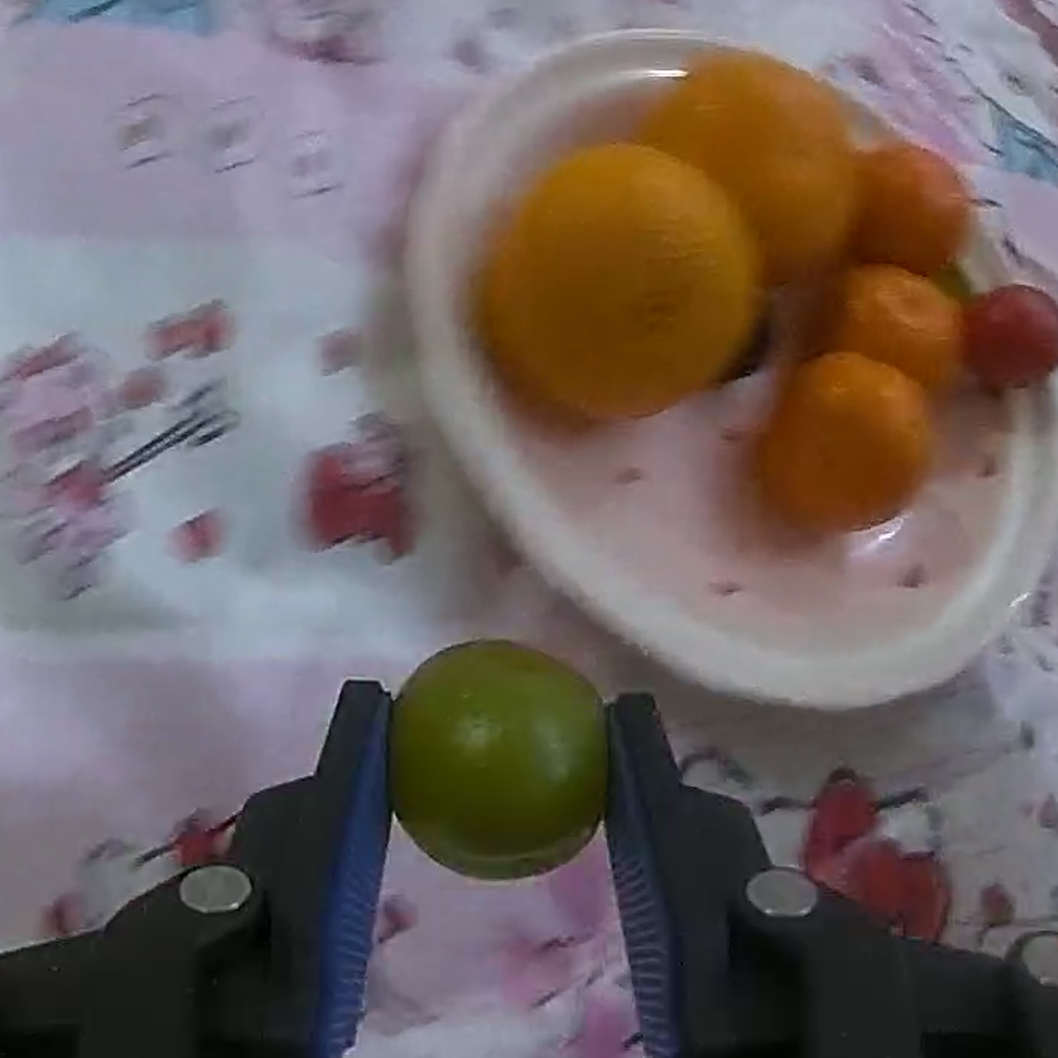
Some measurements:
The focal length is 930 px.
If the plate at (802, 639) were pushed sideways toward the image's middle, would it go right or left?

left

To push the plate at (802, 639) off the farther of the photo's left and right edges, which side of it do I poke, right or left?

right

